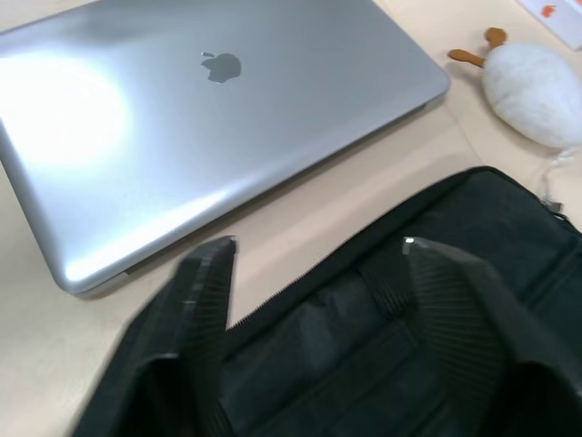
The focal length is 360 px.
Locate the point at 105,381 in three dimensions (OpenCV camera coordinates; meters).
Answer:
(-0.033, 0.028, 0.062)

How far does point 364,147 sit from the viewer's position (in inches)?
10.91

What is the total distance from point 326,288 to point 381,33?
0.226 meters

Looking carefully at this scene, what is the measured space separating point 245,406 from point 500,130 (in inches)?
11.47

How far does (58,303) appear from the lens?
202mm

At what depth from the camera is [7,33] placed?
10.51 inches

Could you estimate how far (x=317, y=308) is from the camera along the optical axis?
0.652ft

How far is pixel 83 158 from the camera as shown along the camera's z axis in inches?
8.92

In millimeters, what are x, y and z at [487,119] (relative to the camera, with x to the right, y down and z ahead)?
(167, -86, 305)

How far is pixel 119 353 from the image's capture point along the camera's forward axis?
65 mm

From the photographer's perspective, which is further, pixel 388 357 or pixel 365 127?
pixel 365 127

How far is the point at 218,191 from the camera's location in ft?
0.740

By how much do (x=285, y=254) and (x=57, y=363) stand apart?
0.141 metres

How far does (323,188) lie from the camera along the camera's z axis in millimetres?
258

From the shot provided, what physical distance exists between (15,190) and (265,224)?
160mm

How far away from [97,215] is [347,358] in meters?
0.166

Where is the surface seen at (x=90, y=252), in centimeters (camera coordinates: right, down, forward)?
(-11.7, 1.9, 20.2)

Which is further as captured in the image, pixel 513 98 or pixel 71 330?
pixel 513 98

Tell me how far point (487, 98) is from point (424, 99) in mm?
72

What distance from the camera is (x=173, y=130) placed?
0.785ft

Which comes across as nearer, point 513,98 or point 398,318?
point 398,318
